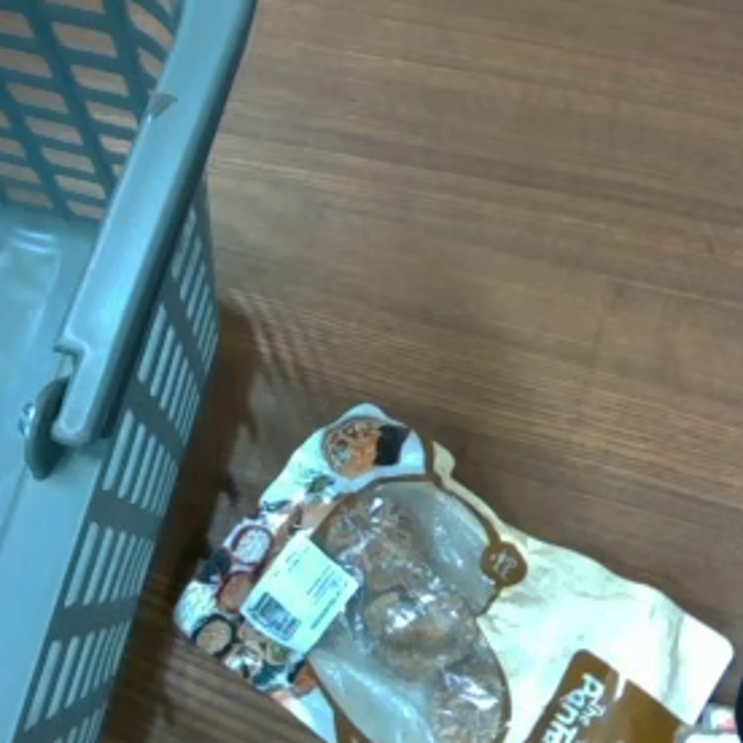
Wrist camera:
- Would the label be too wide to fit between fingers spread 6 cm apart?
- no
- Toward which side of the frame must the snack pouch be moved to get to the label? Say left or right.
- left
